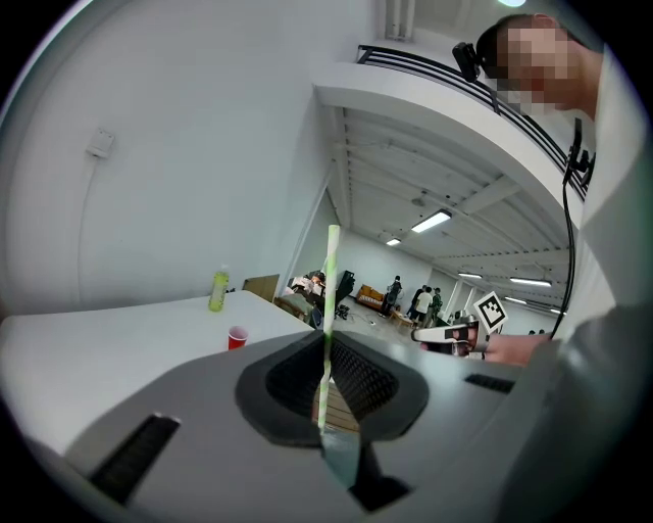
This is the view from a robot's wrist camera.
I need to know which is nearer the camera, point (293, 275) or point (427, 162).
point (427, 162)
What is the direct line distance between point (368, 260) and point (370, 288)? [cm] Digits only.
98
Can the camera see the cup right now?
yep
